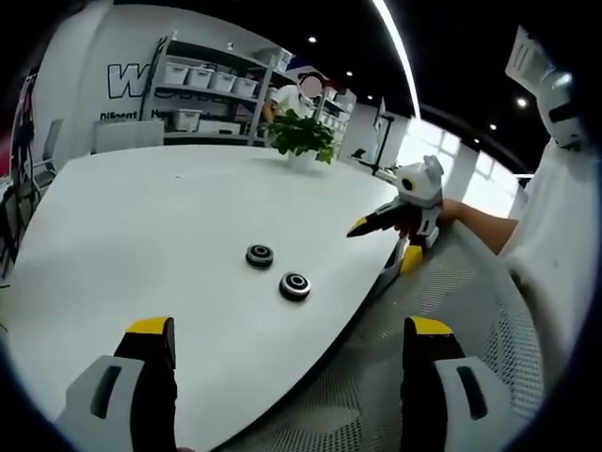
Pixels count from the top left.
Prompt: Is the small metal wheel at (295, 287) small enough across to fit a 0.07 meters opening?
Response: yes

Prompt: What depth would a depth sensor at the camera report for the leafy potted plant? Use m. Round it. Just the number.
Response: 0.89

Prompt: Judging from the image, how far is the small metal wheel at (295, 287) from the leafy potted plant at (302, 137)? Use m. Round it. Just the number.
Response: 0.83

